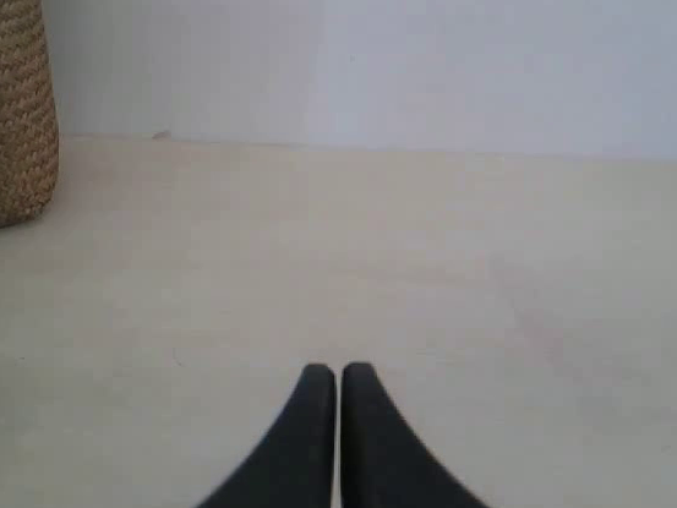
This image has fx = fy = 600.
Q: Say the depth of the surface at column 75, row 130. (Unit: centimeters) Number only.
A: 69.0
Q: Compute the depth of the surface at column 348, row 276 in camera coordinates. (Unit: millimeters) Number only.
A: 479
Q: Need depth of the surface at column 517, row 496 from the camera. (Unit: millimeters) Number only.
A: 320
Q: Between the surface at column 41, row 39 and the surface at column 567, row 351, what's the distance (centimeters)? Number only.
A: 48.1
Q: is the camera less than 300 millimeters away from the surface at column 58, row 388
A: No.
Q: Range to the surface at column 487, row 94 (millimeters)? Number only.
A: 648
